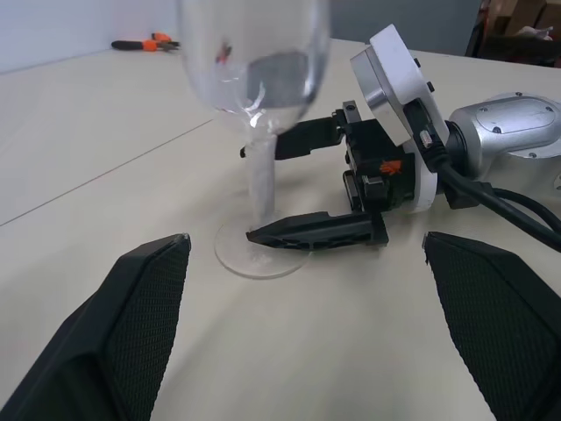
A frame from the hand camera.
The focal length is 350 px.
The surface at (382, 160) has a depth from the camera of 21 centimeters.
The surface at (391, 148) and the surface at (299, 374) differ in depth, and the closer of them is the surface at (299, 374).
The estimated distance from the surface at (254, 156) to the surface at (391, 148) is 9 centimeters.
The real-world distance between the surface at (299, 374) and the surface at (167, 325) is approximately 10 centimeters.
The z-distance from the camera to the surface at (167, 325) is 8 centimeters.
